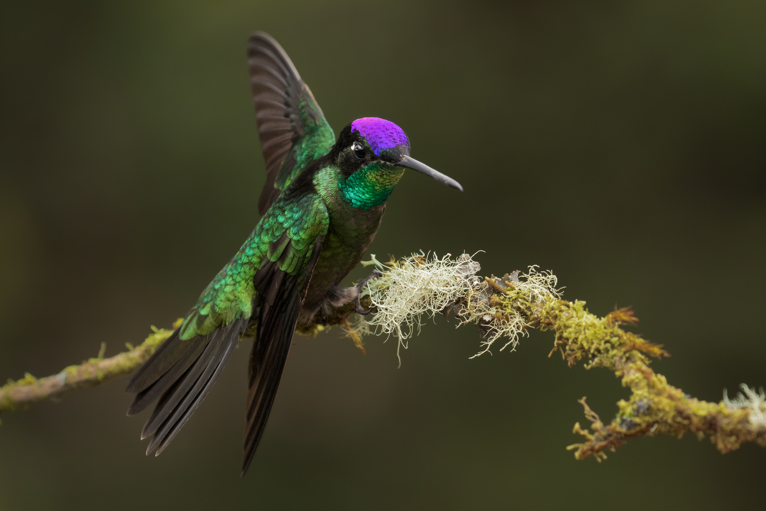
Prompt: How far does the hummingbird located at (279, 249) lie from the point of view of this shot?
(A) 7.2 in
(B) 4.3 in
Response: A

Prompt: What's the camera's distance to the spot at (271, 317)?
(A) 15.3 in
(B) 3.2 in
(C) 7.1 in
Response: C

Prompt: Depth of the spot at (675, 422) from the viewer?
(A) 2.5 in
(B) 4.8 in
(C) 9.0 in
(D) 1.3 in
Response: B

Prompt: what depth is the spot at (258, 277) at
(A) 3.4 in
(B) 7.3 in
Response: B

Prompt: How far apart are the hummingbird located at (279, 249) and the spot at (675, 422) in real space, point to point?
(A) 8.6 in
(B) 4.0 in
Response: B

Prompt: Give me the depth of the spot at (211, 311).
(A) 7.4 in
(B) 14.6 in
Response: A

